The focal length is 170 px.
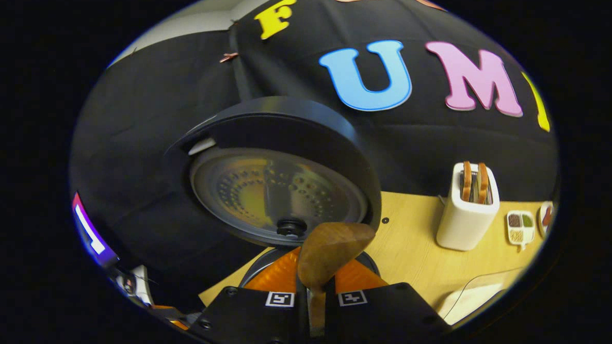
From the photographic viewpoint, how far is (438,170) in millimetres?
466

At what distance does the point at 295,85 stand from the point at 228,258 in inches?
45.77

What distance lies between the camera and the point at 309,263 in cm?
8.3

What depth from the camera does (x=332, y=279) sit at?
3.27 inches

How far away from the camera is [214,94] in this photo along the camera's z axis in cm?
77.6

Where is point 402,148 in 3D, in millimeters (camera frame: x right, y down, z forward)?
(341, -95, 512)

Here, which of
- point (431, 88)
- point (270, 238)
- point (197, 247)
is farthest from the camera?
point (197, 247)

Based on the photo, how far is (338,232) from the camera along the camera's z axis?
0.280 feet

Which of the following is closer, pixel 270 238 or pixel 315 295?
pixel 315 295

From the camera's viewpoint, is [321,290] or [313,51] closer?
[321,290]

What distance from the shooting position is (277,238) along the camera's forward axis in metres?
0.226

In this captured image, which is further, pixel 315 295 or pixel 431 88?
pixel 431 88

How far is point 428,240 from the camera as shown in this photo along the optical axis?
1.008 ft

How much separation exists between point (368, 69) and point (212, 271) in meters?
1.365

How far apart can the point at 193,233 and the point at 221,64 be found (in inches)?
44.44

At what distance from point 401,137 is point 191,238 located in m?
1.160

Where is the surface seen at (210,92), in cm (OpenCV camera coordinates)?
(-58.0, -54.3, 76.5)

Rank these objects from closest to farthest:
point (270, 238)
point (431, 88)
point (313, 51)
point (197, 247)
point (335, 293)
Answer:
point (335, 293), point (270, 238), point (431, 88), point (313, 51), point (197, 247)

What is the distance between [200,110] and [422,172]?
45.29 inches

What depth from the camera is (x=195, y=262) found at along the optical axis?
0.652 metres

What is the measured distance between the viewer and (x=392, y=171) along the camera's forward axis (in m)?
0.572

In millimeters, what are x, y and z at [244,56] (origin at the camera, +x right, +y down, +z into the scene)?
(-334, -695, 623)

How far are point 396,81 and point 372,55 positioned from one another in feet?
0.444
